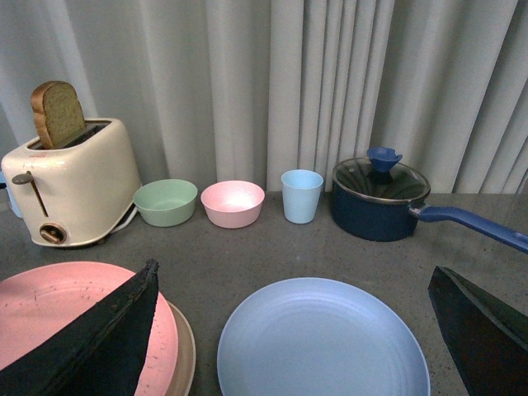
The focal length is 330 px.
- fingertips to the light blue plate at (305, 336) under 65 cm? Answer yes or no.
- yes
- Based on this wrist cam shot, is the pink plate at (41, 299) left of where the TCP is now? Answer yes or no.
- yes
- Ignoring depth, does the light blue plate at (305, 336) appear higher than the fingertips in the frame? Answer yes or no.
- No.
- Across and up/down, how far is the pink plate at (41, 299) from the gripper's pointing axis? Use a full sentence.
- The gripper should go 0.277 m to the left and 0.228 m down.
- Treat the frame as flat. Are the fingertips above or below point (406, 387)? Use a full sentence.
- The fingertips appear above point (406, 387) in the frame.
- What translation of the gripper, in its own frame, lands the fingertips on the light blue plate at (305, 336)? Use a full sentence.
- Go 0.042 m to the right, 0.271 m down and 0.188 m forward.
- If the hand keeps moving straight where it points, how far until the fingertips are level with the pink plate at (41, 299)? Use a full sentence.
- The axial distance from the jaws to the pink plate at (41, 299) is 0.204 m.
